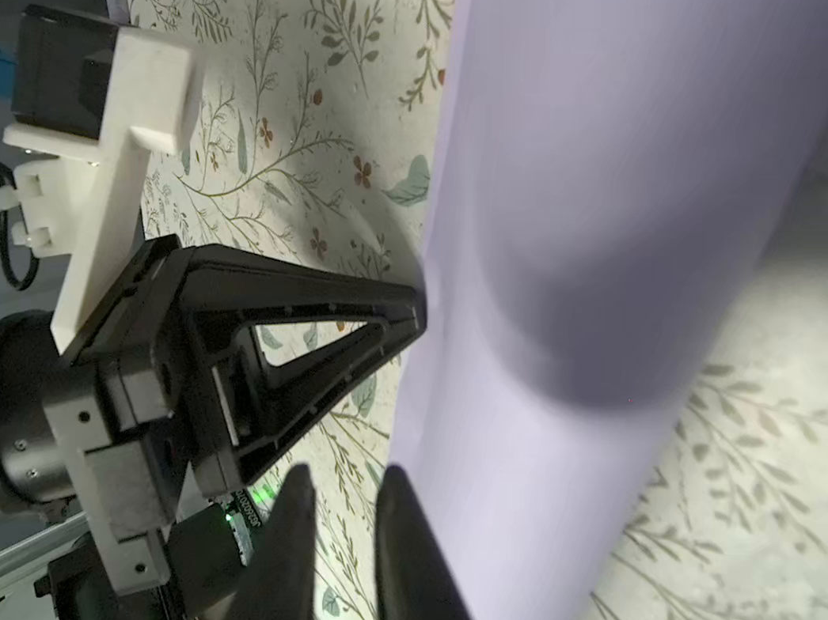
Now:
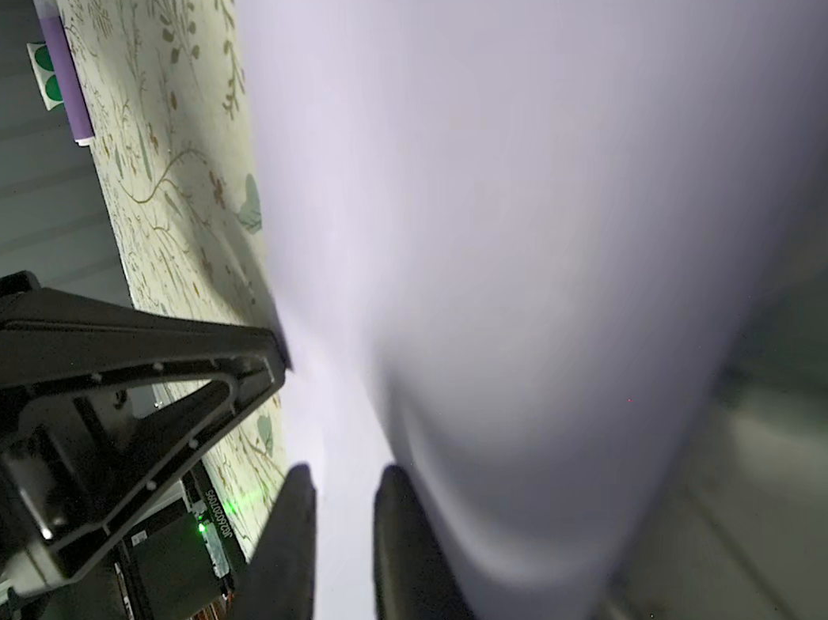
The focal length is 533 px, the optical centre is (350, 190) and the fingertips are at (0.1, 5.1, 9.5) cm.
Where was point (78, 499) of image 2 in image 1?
[254, 417]
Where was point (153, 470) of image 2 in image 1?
[316, 398]
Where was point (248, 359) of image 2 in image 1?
[401, 307]
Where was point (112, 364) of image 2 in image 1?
[299, 300]
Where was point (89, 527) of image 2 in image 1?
[264, 440]
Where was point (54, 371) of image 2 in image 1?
[256, 301]
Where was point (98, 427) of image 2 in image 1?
[260, 365]
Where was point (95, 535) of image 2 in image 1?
[266, 449]
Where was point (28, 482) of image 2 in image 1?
[224, 395]
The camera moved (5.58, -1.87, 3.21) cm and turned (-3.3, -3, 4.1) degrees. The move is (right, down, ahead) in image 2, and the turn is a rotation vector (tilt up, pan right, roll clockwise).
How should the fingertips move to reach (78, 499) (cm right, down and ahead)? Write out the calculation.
In image 1: (254, 417)
Lens distortion: small
With the camera's turn undone = (254, 417) rotated by (3.3, 3, -4.1) degrees = (299, 385)
Disparity in x = 299 - 78 = 221 px
Pixels from centre = 299 - 350 = -51 px
Depth = (focal length * move right - pixels from centre * move ahead) / disparity = (533 * 5.58 - (-51) * 3.21) / 221 = (2974.14 - (-163.71)) / 221 = 3137.85 / 221 = 14.2 cm
Right of the camera: about -7.2 cm
Down from the camera: about 7.7 cm
From the fingertips = (right, down, depth) - fingertips = (-7.2, 7.7, 14.2) - (0.1, 5.1, 9.5) = (-7.3, 2.6, 4.7) cm
Between the fingers? no
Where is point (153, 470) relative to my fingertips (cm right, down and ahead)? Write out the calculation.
In image 1: (316, 398)
Lens distortion: small
With the camera's turn undone = (316, 398) rotated by (3.3, 3, -4.1) degrees = (358, 364)
Disparity in x = 358 - 153 = 205 px
Pixels from centre = 358 - 350 = 8 px
Depth = (focal length * move right - pixels from centre * move ahead) / disparity = (533 * 5.58 - 8 * 3.21) / 205 = (2974.14 - 25.68) / 205 = 2948.46 / 205 = 14.4 cm
Right of the camera: about -5.3 cm
Down from the camera: about 7.0 cm
From the fingertips = (right, down, depth) - fingertips = (-5.3, 7.0, 14.4) - (0.1, 5.1, 9.5) = (-5.4, 1.9, 4.9) cm
Between the fingers? no
